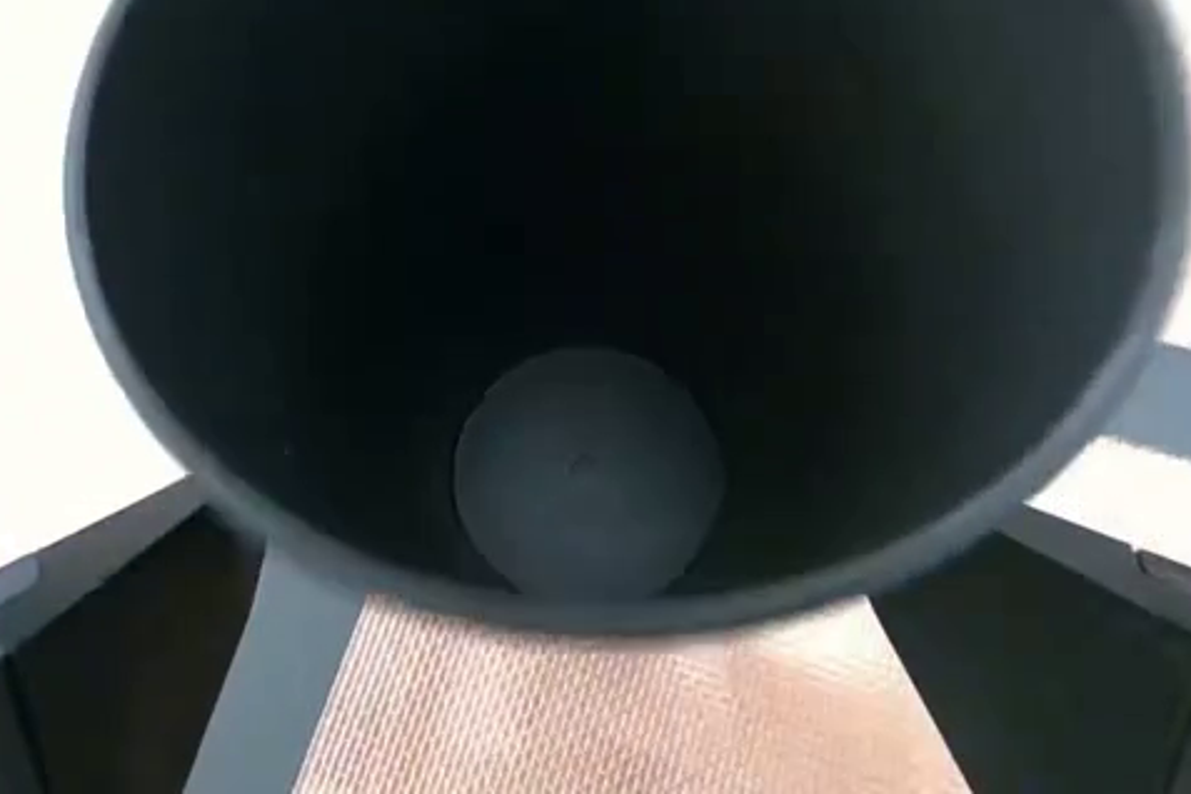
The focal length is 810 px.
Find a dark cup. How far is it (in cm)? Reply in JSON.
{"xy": [630, 210], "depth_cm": 12.8}
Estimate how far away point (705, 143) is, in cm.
10.8
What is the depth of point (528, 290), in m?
0.148
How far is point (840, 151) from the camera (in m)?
0.093
